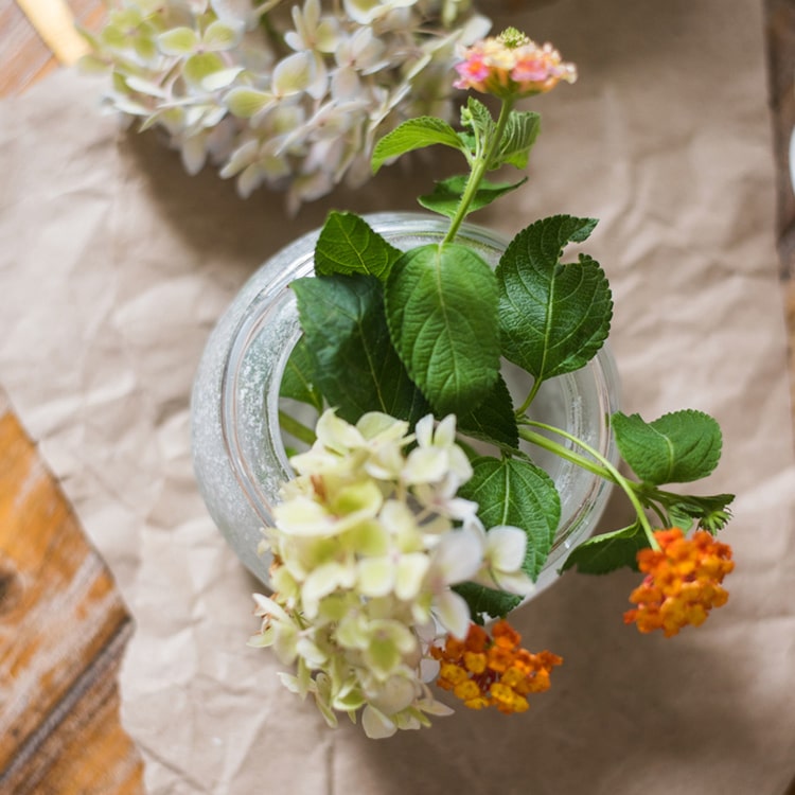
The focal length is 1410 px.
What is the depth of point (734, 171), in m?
0.564
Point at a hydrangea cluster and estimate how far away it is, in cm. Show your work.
Pixel: (376, 566)
Opposite edges: (354, 719), (402, 423)
Size in the image = √((402 − 354)² + (719 − 423)²) = 300 px
Actual size ≈ 7.4 cm
Depth = focal length × actual size ÷ size in the image = 1410 × 7.4 ÷ 300 = 34.8 cm
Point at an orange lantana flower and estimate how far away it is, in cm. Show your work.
Pixel: (493, 669)
Opposite edges: (431, 655), (548, 676)
Size in the image = √((548 − 431)² + (676 − 655)²) = 119 px
Actual size ≈ 3.2 cm
Depth = focal length × actual size ÷ size in the image = 1410 × 3.2 ÷ 119 = 37.9 cm
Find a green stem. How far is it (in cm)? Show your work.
Pixel: (479, 171)
Opposite edges: (444, 243), (512, 98)
Size in the image = √((512 − 444)² + (243 − 98)²) = 160 px
Actual size ≈ 4.2 cm
Depth = focal length × actual size ÷ size in the image = 1410 × 4.2 ÷ 160 = 37.0 cm
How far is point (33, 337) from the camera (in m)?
0.544
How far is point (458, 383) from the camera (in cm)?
37.9
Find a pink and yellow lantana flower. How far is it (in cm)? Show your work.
Pixel: (512, 66)
Opposite edges: (456, 66), (576, 68)
Size in the image = √((576 − 456)² + (68 − 66)²) = 120 px
Actual size ≈ 3.0 cm
Depth = focal length × actual size ÷ size in the image = 1410 × 3.0 ÷ 120 = 35.2 cm
